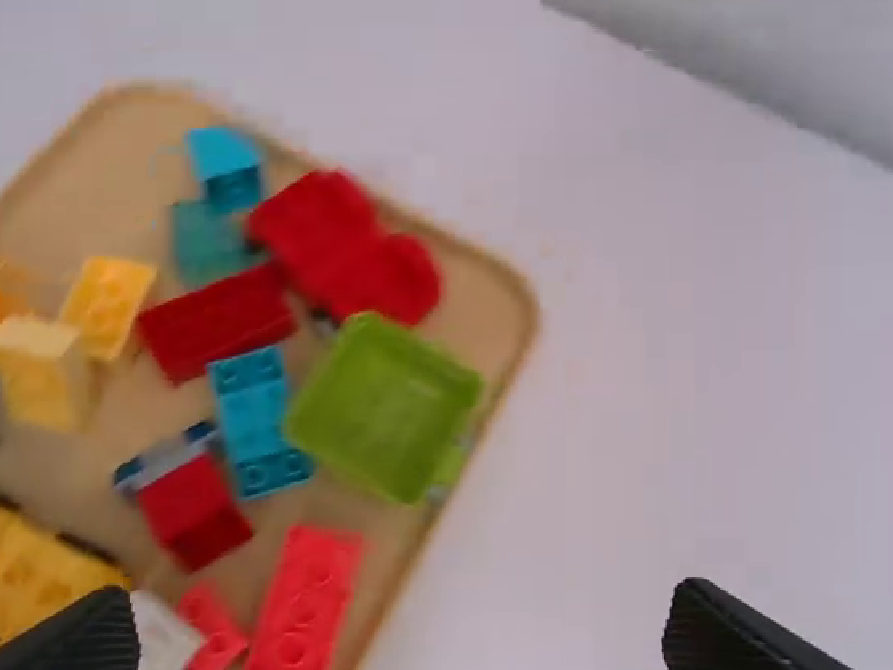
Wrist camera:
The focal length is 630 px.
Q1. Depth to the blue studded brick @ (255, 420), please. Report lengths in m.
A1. About 0.277 m.

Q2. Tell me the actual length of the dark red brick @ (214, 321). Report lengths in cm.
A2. 6.6 cm, roughly.

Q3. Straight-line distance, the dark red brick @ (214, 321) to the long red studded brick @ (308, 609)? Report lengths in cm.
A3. Close to 13.5 cm.

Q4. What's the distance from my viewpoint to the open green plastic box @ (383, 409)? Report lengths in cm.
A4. Looks like 27.6 cm.

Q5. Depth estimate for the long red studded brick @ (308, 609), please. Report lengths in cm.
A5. Roughly 25.9 cm from the viewpoint.

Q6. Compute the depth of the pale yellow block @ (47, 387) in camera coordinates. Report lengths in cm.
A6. Maybe 27.1 cm.

